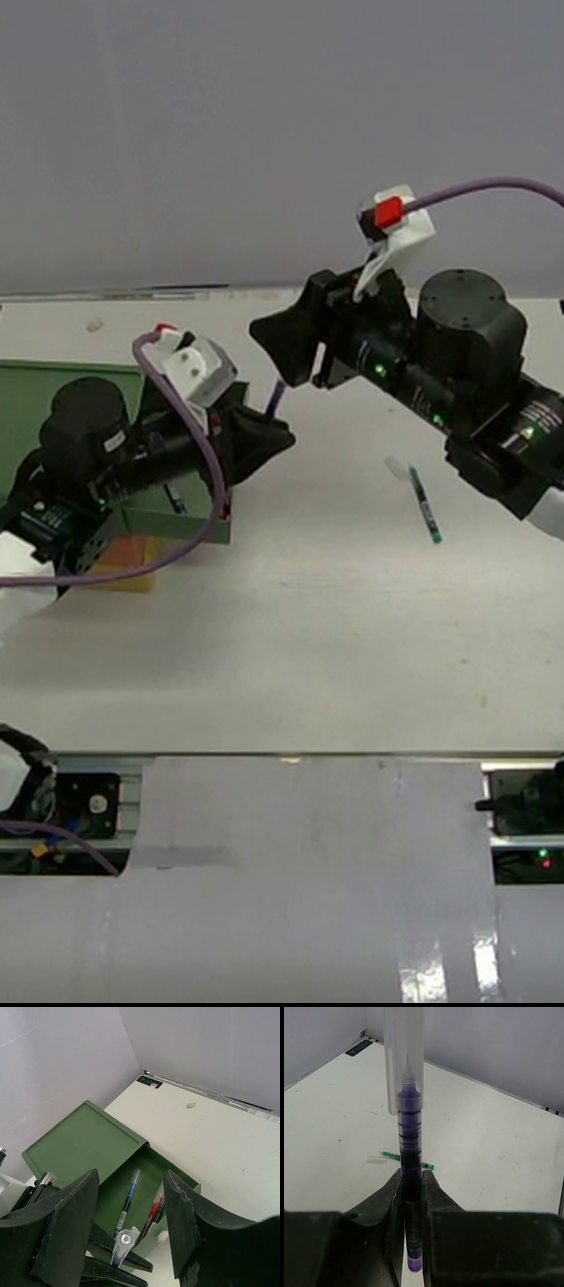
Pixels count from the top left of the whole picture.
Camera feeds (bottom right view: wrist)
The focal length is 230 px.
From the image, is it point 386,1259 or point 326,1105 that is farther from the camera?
point 326,1105

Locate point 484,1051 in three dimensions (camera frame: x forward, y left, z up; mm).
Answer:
(680, -180, 285)

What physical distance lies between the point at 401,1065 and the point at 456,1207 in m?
0.06

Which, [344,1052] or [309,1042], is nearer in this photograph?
[309,1042]

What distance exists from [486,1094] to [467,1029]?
0.20 m

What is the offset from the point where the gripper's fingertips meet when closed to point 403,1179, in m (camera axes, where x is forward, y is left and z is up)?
(-0.040, 0.004, 0.003)

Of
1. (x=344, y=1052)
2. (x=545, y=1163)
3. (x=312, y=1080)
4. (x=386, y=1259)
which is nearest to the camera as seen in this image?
(x=386, y=1259)

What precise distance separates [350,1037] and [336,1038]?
68 millimetres

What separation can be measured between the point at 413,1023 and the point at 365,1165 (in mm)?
429

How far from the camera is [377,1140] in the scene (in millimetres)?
521

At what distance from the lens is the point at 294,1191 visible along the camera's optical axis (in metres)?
0.43

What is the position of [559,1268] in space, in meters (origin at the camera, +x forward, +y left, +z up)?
(0.029, -0.018, -0.016)

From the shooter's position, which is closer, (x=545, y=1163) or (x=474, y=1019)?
(x=545, y=1163)

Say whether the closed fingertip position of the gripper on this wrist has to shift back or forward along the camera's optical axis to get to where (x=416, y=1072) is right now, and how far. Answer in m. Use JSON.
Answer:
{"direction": "back", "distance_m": 0.066}

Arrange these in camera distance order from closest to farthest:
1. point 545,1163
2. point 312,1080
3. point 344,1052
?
point 545,1163 < point 312,1080 < point 344,1052

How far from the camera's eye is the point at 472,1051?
697 mm

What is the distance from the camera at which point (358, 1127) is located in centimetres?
53.8

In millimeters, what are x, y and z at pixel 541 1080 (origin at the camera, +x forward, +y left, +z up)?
(664, -341, 195)

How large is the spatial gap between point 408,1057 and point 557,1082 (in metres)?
0.70

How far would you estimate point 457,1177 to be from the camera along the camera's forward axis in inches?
19.17

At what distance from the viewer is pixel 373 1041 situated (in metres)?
0.77

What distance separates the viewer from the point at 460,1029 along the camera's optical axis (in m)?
0.67

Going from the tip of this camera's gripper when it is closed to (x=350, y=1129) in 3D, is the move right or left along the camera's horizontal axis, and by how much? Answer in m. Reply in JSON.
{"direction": "left", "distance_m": 0.166}

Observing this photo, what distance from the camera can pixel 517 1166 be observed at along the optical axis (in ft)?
1.71

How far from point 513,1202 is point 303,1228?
0.49 meters

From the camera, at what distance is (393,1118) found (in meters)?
0.57

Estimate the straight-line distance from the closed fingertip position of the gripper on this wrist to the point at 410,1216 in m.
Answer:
0.04
